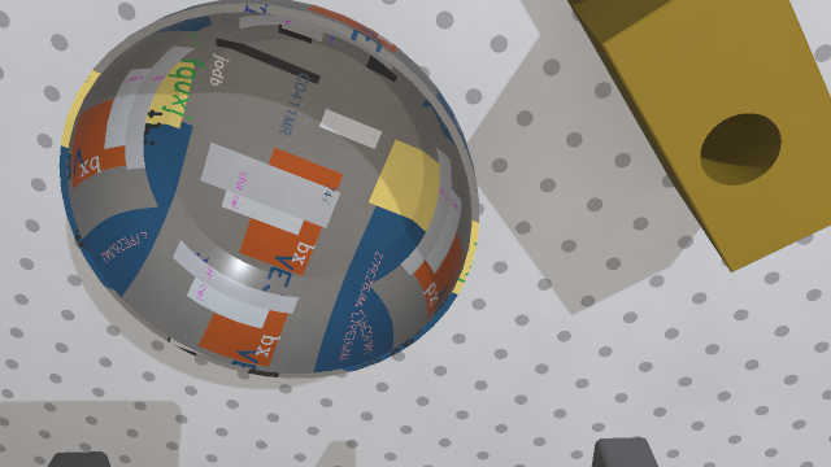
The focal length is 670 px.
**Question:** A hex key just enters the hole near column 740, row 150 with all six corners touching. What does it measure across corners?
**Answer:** Approx. 2.0 cm.

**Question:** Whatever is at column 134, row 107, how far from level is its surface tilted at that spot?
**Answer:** Approx. 54 degrees.

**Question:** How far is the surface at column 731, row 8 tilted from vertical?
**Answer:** Approx. 90 degrees.

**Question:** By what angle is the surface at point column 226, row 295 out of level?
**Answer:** Approx. 56 degrees.

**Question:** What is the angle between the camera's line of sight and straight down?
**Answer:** Approx. 30 degrees.

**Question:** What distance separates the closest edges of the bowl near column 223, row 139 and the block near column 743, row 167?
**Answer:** Approx. 4.3 cm.

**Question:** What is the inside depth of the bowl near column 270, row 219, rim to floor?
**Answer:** Approx. 3.7 cm.

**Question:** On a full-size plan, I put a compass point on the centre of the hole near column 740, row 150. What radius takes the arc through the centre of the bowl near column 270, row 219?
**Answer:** Approx. 13.2 cm.

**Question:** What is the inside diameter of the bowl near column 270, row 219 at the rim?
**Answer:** Approx. 12.3 cm.

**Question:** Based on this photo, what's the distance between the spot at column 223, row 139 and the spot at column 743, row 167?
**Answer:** Approx. 16.4 cm.

